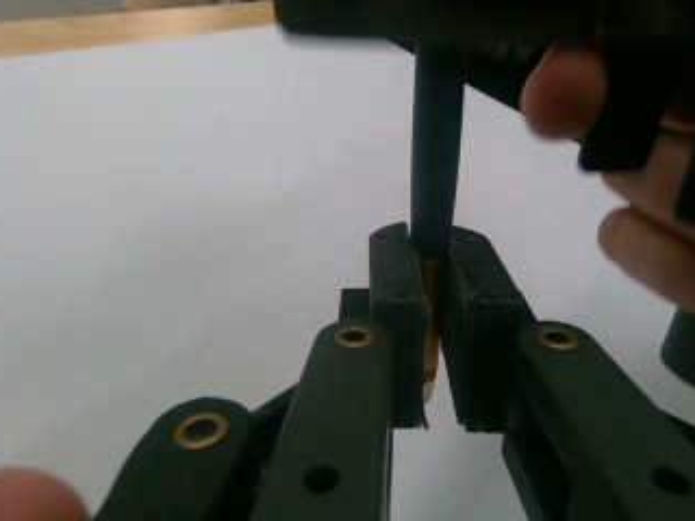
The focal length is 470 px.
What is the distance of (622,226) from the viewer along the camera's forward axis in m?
0.12

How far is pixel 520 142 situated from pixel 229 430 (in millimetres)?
420

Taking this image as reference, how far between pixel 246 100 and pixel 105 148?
11.6 cm

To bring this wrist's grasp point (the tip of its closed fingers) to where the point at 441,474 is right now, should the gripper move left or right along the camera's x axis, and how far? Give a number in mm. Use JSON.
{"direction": "right", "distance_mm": 21}

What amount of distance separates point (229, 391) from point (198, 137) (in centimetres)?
18.7

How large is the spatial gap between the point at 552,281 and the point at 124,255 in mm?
245

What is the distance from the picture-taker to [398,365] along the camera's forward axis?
80 millimetres

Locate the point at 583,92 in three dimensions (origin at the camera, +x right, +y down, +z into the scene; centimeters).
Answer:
(4.7, -3.3, 9.0)

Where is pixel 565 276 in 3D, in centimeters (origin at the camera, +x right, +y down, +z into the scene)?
(14.3, 1.1, 29.9)

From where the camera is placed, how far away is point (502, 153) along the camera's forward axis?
40.0 cm

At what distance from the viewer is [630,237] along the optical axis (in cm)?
11.4

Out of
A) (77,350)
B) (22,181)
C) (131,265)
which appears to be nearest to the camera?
(77,350)

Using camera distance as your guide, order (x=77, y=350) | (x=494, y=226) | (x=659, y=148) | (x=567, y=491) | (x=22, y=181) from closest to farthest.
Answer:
(x=567, y=491) → (x=659, y=148) → (x=77, y=350) → (x=22, y=181) → (x=494, y=226)

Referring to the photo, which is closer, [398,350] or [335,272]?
[398,350]

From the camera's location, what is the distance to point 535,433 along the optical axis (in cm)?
7.3

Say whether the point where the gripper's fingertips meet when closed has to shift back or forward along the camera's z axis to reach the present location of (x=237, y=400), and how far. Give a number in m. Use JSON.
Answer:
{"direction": "forward", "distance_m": 0.081}

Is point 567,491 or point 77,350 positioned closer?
point 567,491

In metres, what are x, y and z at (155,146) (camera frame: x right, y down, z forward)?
(-0.118, -0.070, 0.298)

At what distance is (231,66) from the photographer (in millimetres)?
399

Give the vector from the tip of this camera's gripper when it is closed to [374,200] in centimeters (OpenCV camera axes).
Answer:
(0.1, -4.1, 20.0)

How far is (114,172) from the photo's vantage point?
0.27 meters

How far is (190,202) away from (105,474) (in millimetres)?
149

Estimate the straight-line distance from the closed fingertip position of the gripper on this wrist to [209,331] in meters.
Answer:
0.13

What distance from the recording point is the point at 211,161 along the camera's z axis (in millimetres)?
301

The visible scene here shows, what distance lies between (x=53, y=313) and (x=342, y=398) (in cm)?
18.5

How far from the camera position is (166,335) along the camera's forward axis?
20.6 cm

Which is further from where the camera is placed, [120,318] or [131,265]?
[131,265]
